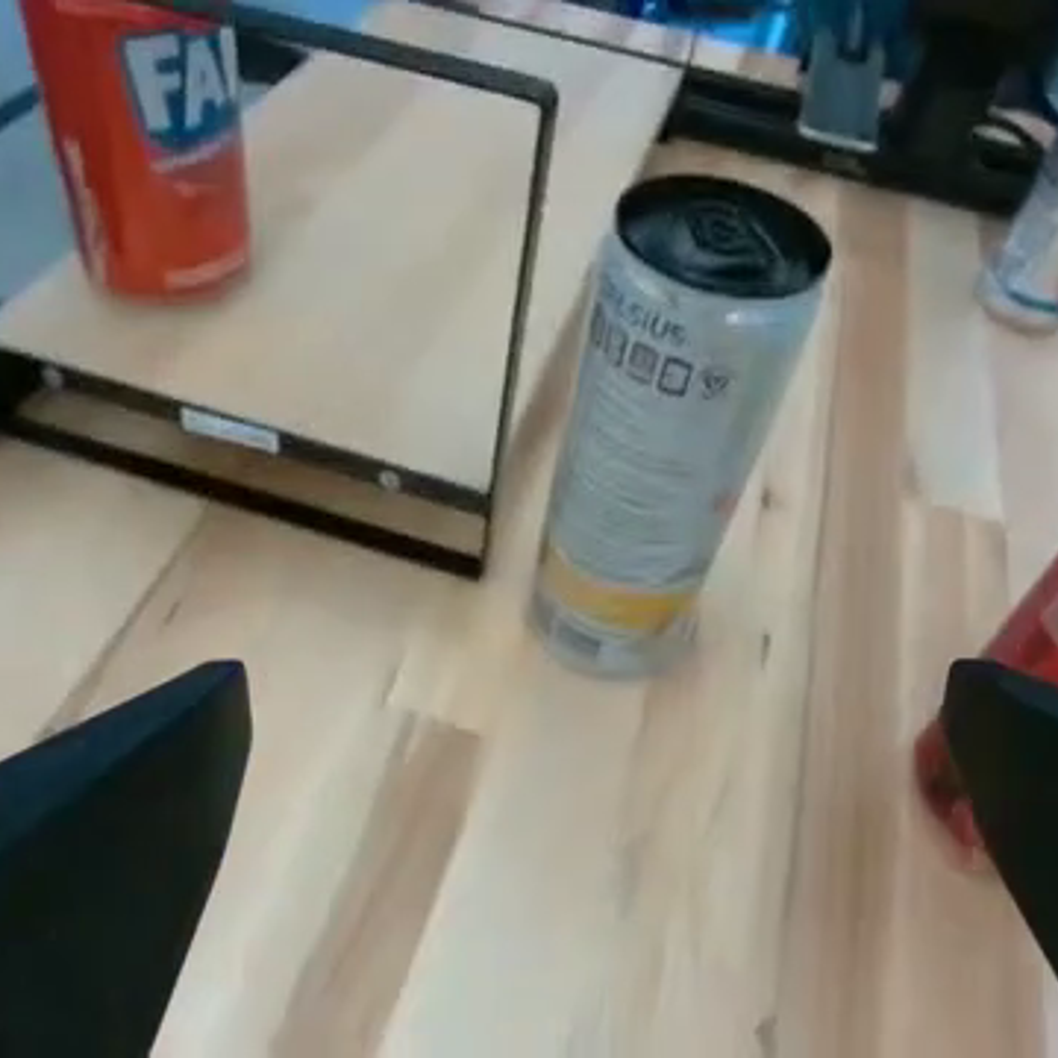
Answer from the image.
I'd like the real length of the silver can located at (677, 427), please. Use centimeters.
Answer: ~16.0 centimeters
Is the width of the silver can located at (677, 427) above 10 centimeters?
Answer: no
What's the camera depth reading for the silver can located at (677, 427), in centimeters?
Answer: ~24.4 centimeters
